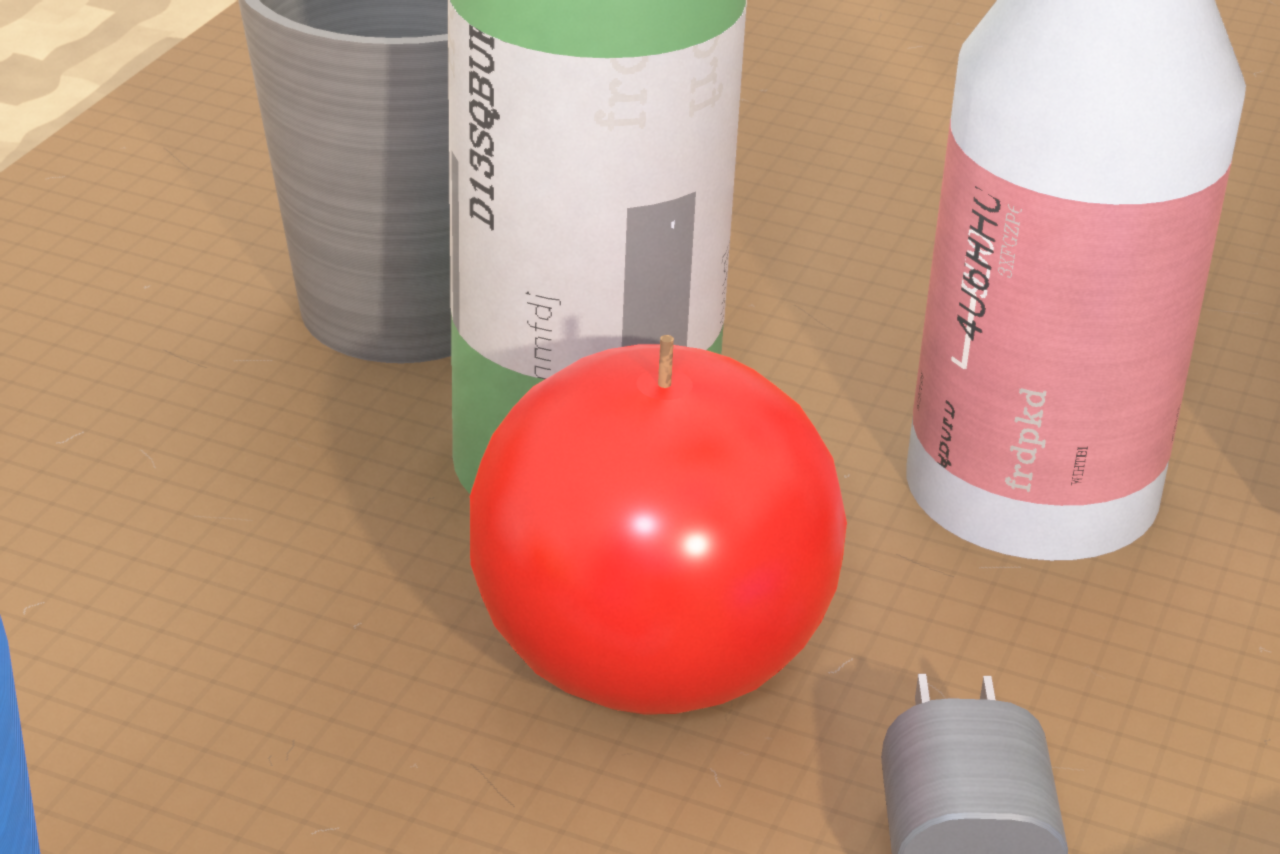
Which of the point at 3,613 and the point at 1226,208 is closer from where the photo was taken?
the point at 3,613

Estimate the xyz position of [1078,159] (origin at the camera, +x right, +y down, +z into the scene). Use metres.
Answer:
(0.086, -0.052, 0.455)

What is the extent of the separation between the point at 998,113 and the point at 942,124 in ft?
0.720

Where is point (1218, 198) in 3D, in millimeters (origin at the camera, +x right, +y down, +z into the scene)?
(118, -46, 473)

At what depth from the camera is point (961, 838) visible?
40.9 cm

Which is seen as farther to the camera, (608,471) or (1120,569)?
(1120,569)

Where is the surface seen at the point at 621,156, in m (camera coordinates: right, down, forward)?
(-0.004, -0.053, 0.458)

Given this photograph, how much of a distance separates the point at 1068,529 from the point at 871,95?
22.3 cm

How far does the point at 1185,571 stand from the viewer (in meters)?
0.508

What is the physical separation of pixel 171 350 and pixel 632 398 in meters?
0.172

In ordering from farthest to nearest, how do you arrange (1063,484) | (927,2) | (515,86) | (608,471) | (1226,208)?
(927,2) > (1226,208) > (1063,484) > (515,86) > (608,471)

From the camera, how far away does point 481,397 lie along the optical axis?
50.2 centimetres

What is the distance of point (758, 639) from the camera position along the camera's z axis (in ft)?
1.421

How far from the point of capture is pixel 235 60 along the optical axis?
69.4cm

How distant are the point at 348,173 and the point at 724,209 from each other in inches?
3.72

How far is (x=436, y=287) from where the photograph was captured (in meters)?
0.551

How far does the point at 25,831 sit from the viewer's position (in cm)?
19.4

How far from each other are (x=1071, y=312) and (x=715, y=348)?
0.079m

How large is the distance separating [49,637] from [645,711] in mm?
126

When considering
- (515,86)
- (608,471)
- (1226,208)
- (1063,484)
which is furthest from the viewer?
(1226,208)

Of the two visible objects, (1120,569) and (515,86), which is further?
(1120,569)

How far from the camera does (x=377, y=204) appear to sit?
53.2 centimetres

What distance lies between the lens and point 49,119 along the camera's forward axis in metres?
2.502
